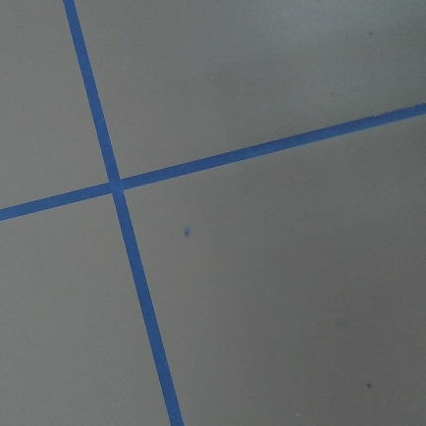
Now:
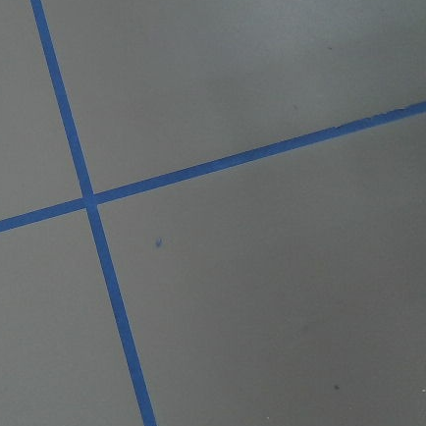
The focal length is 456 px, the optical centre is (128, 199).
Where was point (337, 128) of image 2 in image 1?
[376, 117]
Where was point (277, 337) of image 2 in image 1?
[309, 332]
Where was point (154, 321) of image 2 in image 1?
[181, 312]
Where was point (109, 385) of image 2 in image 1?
[133, 377]
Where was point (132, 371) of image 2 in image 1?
[157, 363]
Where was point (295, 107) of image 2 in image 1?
[333, 94]
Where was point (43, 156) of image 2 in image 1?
[68, 138]
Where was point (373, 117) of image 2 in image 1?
[414, 106]
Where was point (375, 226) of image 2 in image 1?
[414, 220]
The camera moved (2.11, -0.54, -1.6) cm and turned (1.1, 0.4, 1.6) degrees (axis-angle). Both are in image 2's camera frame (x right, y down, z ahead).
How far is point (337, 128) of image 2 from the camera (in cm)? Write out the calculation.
Same point in image 1: (376, 117)
Lens distortion: small
With the camera's turn undone = (376, 117) rotated by (-1.1, -0.4, -1.6) degrees = (369, 120)
Disparity in x = 369 - 337 = 32 px
Pixels from centre = 369 - 128 = 241 px
Depth = (focal length × move right - pixels from centre × move ahead) / disparity = (456 × 2.11 - 241 × (-1.6)) / 32 = (962.16 - (-385.6)) / 32 = 1347.76 / 32 = 42.1 cm
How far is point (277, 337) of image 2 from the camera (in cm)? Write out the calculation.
Same point in image 1: (309, 332)
Lens distortion: small
With the camera's turn undone = (309, 332) rotated by (-1.1, -0.4, -1.6) degrees = (310, 336)
Disparity in x = 310 - 277 = 33 px
Pixels from centre = 310 - 128 = 182 px
Depth = (focal length × move right - pixels from centre × move ahead) / disparity = (456 × 2.11 - 182 × (-1.6)) / 33 = (962.16 - (-291.2)) / 33 = 1253.36 / 33 = 38.0 cm
